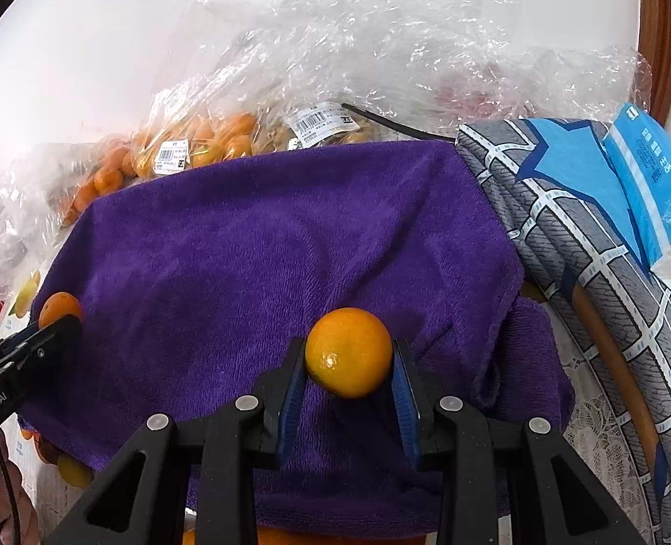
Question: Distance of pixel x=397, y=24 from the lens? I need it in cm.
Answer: 21.8 centimeters.

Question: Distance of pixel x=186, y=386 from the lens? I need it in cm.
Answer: 13.5 centimeters.

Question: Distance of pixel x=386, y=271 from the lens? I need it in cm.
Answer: 15.6 centimeters.

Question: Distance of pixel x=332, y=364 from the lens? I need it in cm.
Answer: 9.9 centimeters.

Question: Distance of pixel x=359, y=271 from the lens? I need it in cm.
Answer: 15.6 centimeters.

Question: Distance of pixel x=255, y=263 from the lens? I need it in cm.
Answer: 17.8 centimeters.

